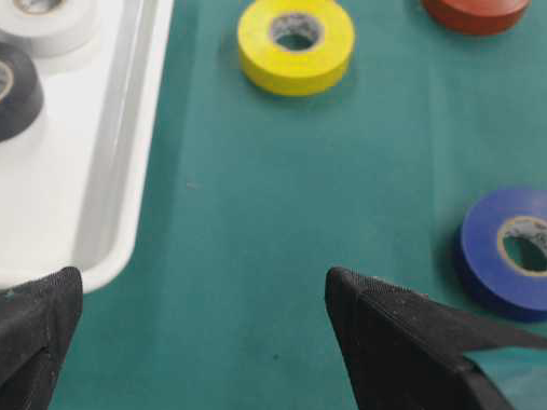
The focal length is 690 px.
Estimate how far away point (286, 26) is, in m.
0.46
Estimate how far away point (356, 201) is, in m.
0.41
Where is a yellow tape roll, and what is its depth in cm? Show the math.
Pixel: (317, 24)
Edge pixels: (238, 48), (353, 48)
Size in pixels = 353 − 238 = 115 px
Actual size ≈ 7.3 cm
Distance from the camera = focal length × actual size / size in pixels = 690 × 7.3 / 115 = 43.8 cm
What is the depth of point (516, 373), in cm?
9.4
